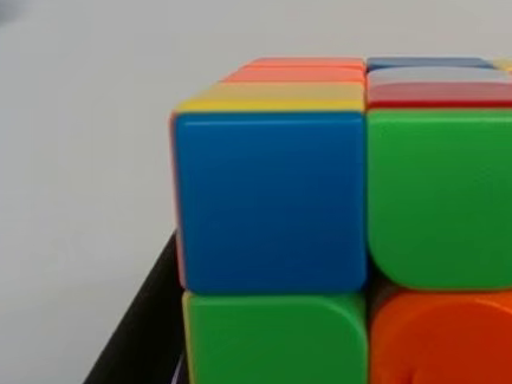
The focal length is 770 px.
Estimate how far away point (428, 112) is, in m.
0.072
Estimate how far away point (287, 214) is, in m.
0.075
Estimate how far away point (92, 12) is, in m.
0.290
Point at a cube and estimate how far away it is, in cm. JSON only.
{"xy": [273, 345], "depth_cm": 7.9}
